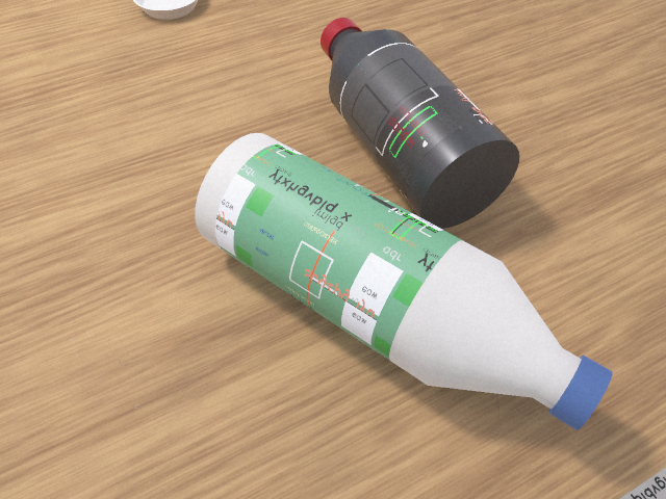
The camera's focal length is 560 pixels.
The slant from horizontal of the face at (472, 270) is 8 deg.
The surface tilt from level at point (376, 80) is 37 deg.
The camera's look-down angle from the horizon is 53 deg.
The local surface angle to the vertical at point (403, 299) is 49 deg.
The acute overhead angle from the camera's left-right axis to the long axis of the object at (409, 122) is 64 deg.
